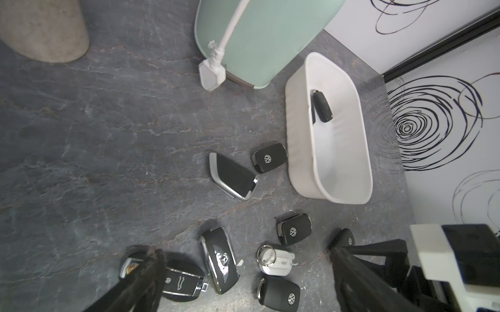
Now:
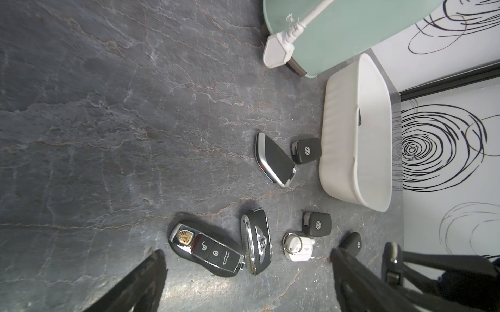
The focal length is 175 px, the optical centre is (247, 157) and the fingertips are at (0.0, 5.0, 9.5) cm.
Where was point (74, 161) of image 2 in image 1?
[16, 220]
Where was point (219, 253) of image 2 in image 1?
[172, 280]
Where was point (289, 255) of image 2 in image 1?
[263, 267]
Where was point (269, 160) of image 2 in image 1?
[222, 177]
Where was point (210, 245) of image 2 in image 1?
[160, 273]
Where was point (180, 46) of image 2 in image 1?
[115, 94]
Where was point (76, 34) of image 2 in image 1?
[10, 110]
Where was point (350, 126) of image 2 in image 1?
[306, 126]
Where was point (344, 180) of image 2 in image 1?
[309, 181]
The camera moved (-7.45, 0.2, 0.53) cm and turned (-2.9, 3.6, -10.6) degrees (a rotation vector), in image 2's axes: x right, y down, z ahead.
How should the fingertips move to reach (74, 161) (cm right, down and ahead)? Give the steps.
In image 1: (16, 220)
Lens distortion: small
With the camera's turn undone = (16, 220) rotated by (2.9, -3.6, 10.6) degrees = (-22, 168)
Shift in x = -22 − 74 = -96 px
Pixels from centre = -22 − 247 = -269 px
Depth = (focal length × move right − pixels from centre × move ahead) / shift = (175 × (-7.45) − (-269) × 0.53) / (-96) = (-1303.75 − (-142.57)) / (-96) = -1161.18 / (-96) = 12.1 cm
Right of the camera = (x − centre x) × depth / focal length = (74 − 247) × 12.1 / 175 = -12.0 cm
Down from the camera = (y − centre y) × depth / focal length = (161 − 157) × 12.1 / 175 = 0.3 cm
From the fingertips = (right, down, depth) − fingertips = (-12.0, 0.3, 12.1) − (0.0, 5.0, 9.5) = (-12.0, -4.7, 2.6) cm
Between the fingers? no
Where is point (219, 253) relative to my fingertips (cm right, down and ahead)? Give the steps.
In image 1: (172, 280)
Lens distortion: small
With the camera's turn undone = (172, 280) rotated by (2.9, -3.6, 10.6) degrees = (140, 254)
Shift in x = 140 − 219 = -79 px
Pixels from centre = 140 − 247 = -107 px
Depth = (focal length × move right − pixels from centre × move ahead) / shift = (175 × (-7.45) − (-107) × 0.53) / (-79) = (-1303.75 − (-56.71)) / (-79) = -1247.04 / (-79) = 15.8 cm
Right of the camera ≈ -2.5 cm
Down from the camera ≈ 8.2 cm
From the fingertips = (right, down, depth) − fingertips = (-2.5, 8.2, 15.8) − (0.0, 5.0, 9.5) = (-2.5, 3.2, 6.3) cm
Between the fingers? no
